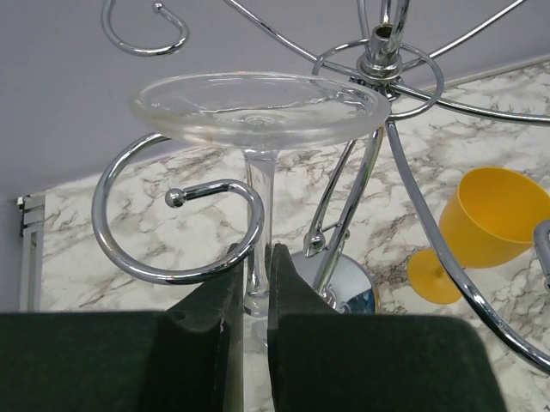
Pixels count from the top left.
Comparing the spot at x=449, y=138 and the spot at x=406, y=166, the smaller distance from the camera belongs to the spot at x=406, y=166.
The spot at x=458, y=119 is more remote from the camera than the spot at x=494, y=277 by 16.8 cm.
Seen from the camera, the spot at x=307, y=175 lies at a depth of 53.1 cm.
The range from the camera to the spot at x=278, y=198 is 50.6 cm.
